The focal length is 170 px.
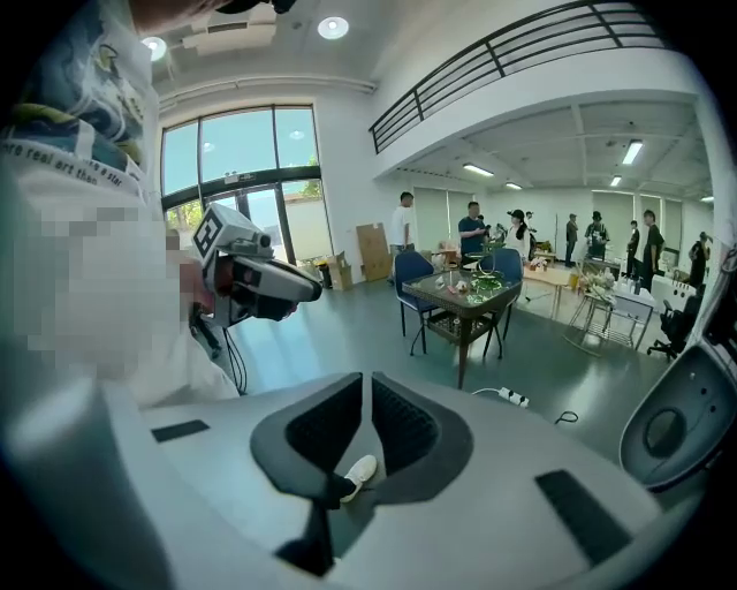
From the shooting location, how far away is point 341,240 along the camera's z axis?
379.0 centimetres

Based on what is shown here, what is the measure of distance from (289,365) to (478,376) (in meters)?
1.641

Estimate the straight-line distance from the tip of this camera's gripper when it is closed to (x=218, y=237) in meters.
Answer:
0.209

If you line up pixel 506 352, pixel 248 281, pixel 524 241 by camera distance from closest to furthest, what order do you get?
pixel 248 281 < pixel 506 352 < pixel 524 241

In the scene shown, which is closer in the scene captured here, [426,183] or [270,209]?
[270,209]

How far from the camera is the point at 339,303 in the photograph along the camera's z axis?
9.607 ft

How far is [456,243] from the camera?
4.481 meters

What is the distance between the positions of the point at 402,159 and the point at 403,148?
0.215m

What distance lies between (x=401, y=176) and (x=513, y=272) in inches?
160.48

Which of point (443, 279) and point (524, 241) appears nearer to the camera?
point (443, 279)

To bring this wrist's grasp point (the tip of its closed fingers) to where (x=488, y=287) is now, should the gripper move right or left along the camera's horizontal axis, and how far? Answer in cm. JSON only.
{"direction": "right", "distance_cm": 79.3}

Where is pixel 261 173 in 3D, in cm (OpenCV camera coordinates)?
(-218.0, -240.9, 289.4)

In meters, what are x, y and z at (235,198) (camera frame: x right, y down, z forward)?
(-2.693, -1.858, 2.825)

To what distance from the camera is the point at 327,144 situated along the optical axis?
124.71 inches

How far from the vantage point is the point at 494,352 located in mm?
1264

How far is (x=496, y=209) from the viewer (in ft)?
16.264

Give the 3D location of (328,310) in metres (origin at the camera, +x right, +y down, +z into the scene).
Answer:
(-0.609, 0.334, 2.715)

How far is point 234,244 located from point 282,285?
86mm

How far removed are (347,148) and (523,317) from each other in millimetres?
4578

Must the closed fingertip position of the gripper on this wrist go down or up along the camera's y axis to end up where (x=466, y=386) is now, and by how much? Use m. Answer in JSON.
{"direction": "down", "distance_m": 0.620}

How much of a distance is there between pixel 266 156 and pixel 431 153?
3472 mm

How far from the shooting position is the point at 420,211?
4.701m

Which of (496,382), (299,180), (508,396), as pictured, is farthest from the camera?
(299,180)

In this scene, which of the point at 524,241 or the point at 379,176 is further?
the point at 379,176

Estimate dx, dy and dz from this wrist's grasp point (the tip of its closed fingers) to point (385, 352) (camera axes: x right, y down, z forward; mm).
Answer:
(177, 536, 1475)

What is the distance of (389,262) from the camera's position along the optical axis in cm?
425.1

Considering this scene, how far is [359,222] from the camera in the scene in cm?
388.4
